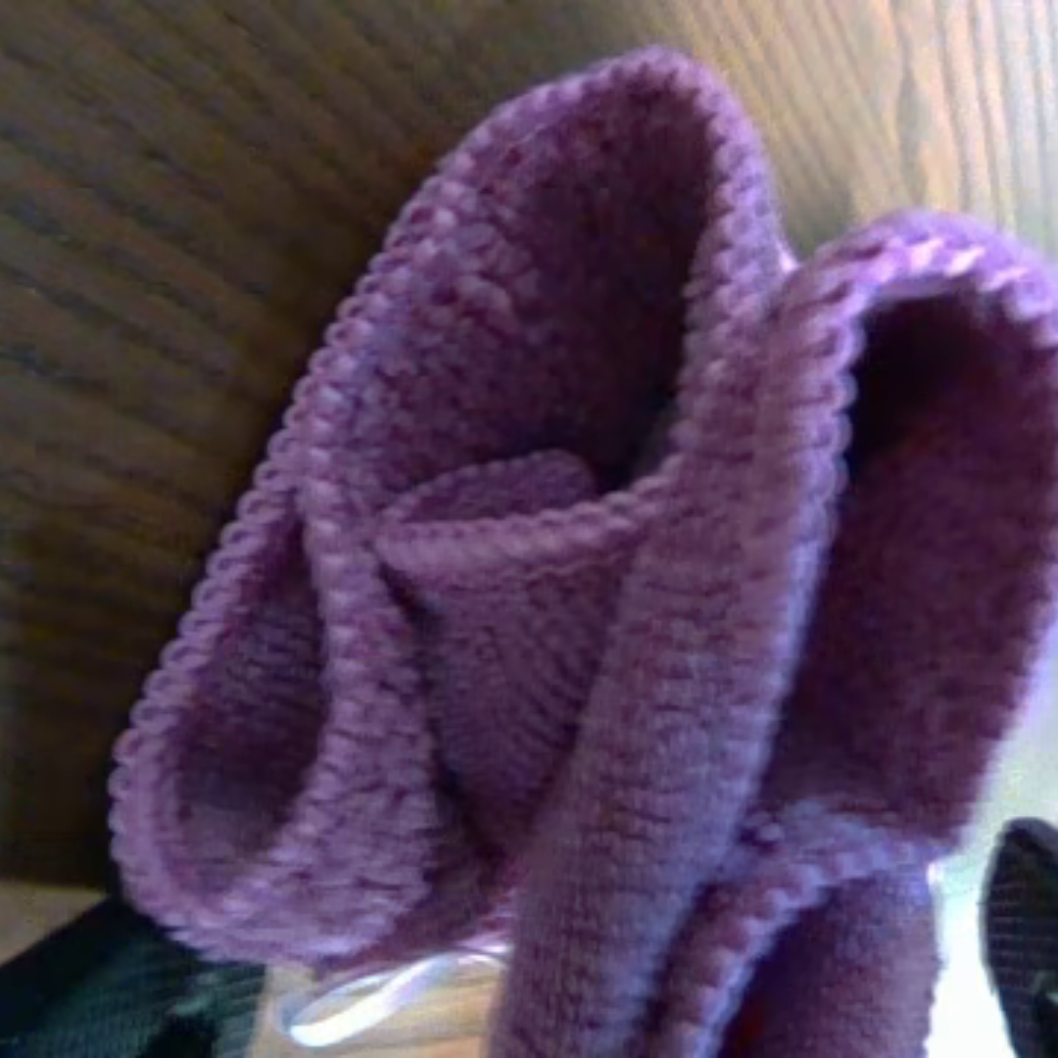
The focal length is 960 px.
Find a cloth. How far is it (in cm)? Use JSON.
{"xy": [530, 650], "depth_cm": 7.6}
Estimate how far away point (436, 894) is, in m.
0.085
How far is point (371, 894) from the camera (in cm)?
7.9
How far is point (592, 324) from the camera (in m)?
0.088
